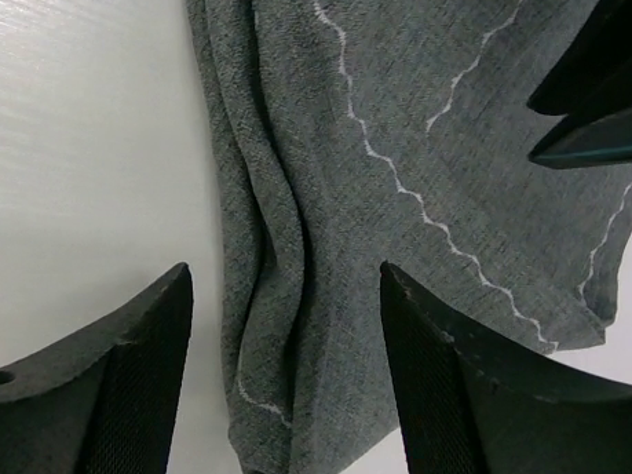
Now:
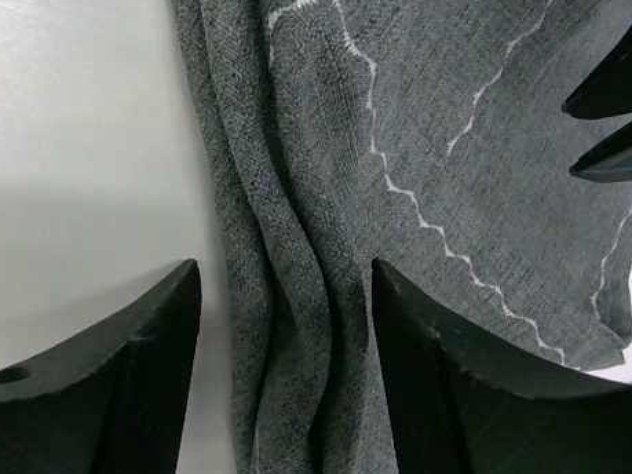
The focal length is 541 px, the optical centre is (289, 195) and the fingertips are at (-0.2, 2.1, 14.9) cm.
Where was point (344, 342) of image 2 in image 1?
[314, 267]
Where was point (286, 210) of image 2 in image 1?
[267, 149]
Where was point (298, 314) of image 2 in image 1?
[275, 240]
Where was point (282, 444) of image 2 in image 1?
[260, 355]
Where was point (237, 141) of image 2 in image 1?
[227, 89]
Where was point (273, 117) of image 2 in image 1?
[258, 72]
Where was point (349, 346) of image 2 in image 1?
[317, 270]
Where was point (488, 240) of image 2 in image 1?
[465, 212]
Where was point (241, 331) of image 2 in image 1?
[230, 260]
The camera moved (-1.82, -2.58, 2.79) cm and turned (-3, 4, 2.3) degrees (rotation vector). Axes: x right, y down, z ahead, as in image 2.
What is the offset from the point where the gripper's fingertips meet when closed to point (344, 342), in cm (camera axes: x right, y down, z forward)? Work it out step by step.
In image 1: (314, 267)
Lens distortion: small
Without the rotation = (314, 267) rotated by (3, -4, -2.3) degrees = (278, 238)
Parallax in y = 238 − 342 = -104 px
Pixels from centre = 238 − 195 = 43 px
Depth = (focal length × move down − pixels from centre × move ahead) / parallax = (541 × (-2.58) − 43 × 2.79) / (-104) = (-1395.78 − 119.97) / (-104) = -1515.75 / (-104) = 14.6 cm
Right of the camera = (x − centre x) × depth / focal length = (344 − 289) × 14.6 / 541 = 1.5 cm
Down from the camera = (y − centre y) × depth / focal length = (342 − 195) × 14.6 / 541 = 4.0 cm
From the fingertips = (right, down, depth) − fingertips = (1.5, 4.0, 14.6) − (-0.2, 2.1, 14.9) = (1.7, 1.9, -0.3) cm
If I closed now, would that point be between the fingertips? maybe
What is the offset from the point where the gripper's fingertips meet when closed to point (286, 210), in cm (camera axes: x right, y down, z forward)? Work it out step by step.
In image 1: (267, 149)
Lens distortion: small
Without the rotation = (267, 149) rotated by (3, -4, -2.3) degrees = (226, 122)
Parallax in y = 122 − 210 = -88 px
Pixels from centre = 122 − 195 = -73 px
Depth = (focal length × move down − pixels from centre × move ahead) / parallax = (541 × (-2.58) − (-73) × 2.79) / (-88) = (-1395.78 − (-203.67)) / (-88) = -1192.11 / (-88) = 13.5 cm
Right of the camera = (x − centre x) × depth / focal length = (286 − 289) × 13.5 / 541 = -0.1 cm
Down from the camera = (y − centre y) × depth / focal length = (210 − 195) × 13.5 / 541 = 0.4 cm
From the fingertips = (right, down, depth) − fingertips = (-0.1, 0.4, 13.5) − (-0.2, 2.1, 14.9) = (0.1, -1.7, -1.4) cm
If I closed now, would that point be between the fingertips? no
